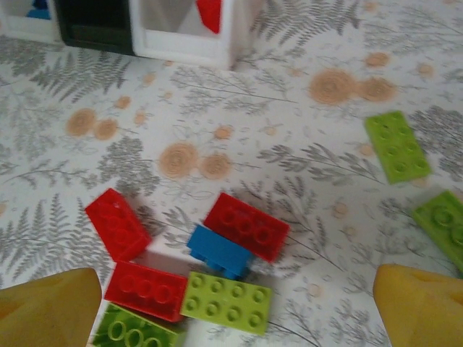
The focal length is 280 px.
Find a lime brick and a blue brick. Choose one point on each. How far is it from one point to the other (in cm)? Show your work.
Lime brick: pixel (226, 301), depth ≈ 20.6 cm
Blue brick: pixel (218, 251), depth ≈ 21.0 cm
Offset across the image ≈ 3.6 cm
Depth offset = 21.0 - 20.6 = 0.4 cm
Straight-line distance = √(offset across the image² + depth offset²) = √(3.6² + 0.4²) = 3.6 cm
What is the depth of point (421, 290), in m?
0.072
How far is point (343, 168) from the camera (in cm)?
24.9
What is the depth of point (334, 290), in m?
0.211
